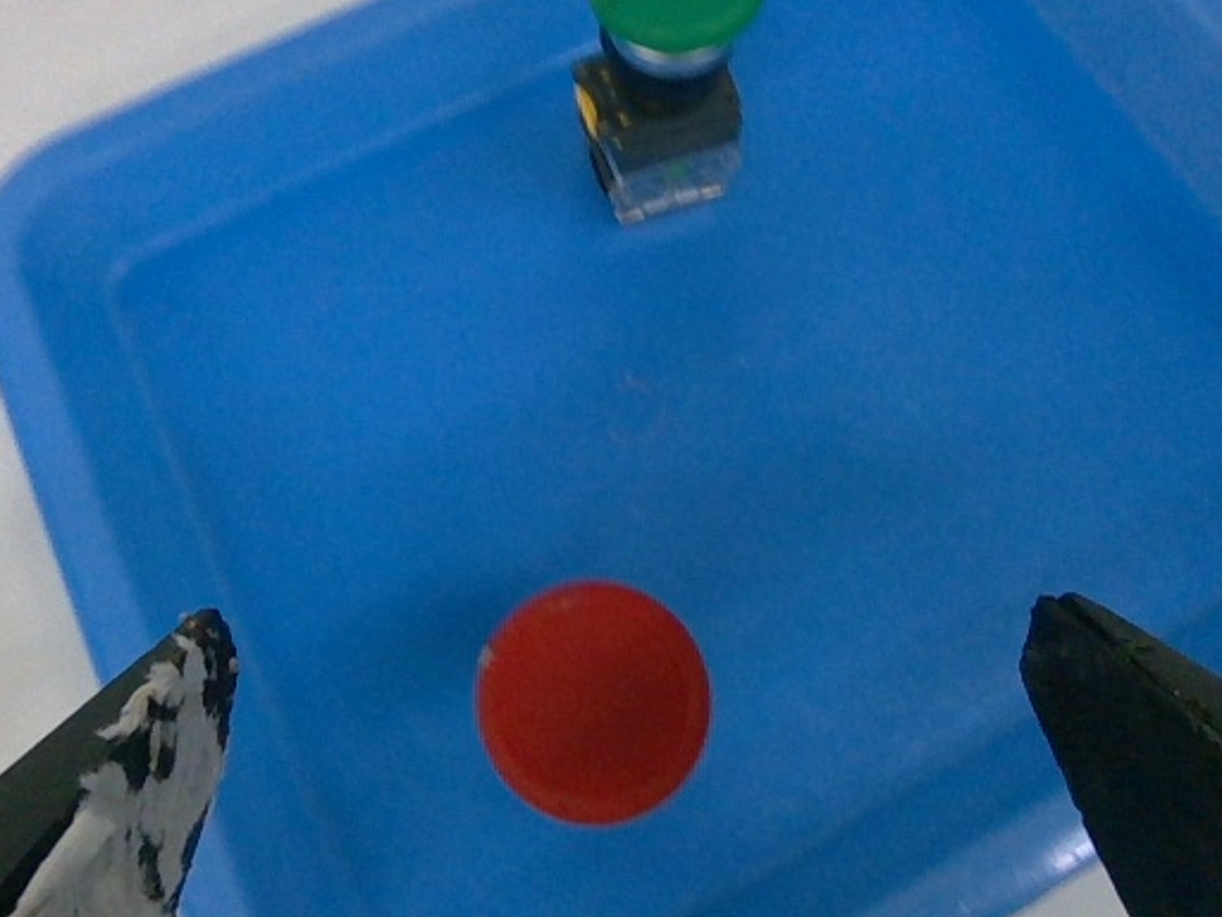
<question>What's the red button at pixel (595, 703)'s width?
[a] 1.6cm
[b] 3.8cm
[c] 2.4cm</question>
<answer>[b] 3.8cm</answer>
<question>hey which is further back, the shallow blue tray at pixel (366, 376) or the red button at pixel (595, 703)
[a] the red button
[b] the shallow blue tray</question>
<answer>[b] the shallow blue tray</answer>
